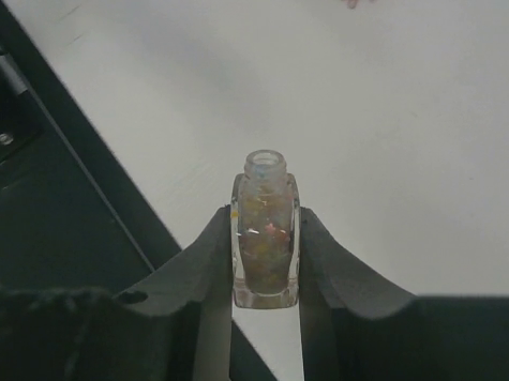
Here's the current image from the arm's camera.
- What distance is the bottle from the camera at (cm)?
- 11.8 centimeters
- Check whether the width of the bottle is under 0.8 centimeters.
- No
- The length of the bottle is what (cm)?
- 4.8 centimeters
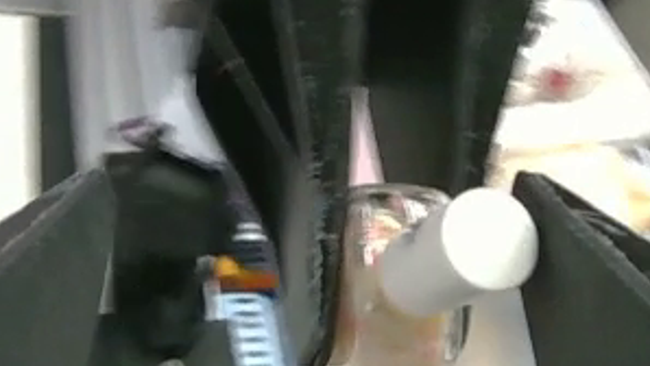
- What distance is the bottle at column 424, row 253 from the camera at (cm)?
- 14.4 centimeters
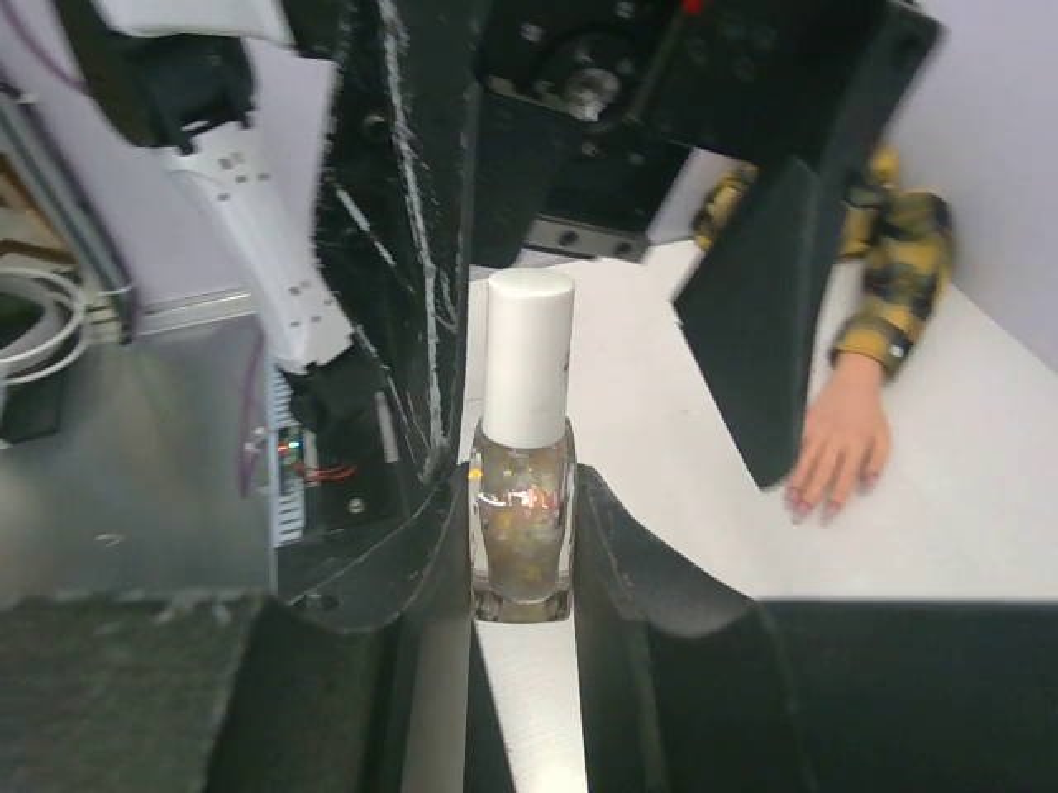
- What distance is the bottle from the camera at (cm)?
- 11.7 centimeters
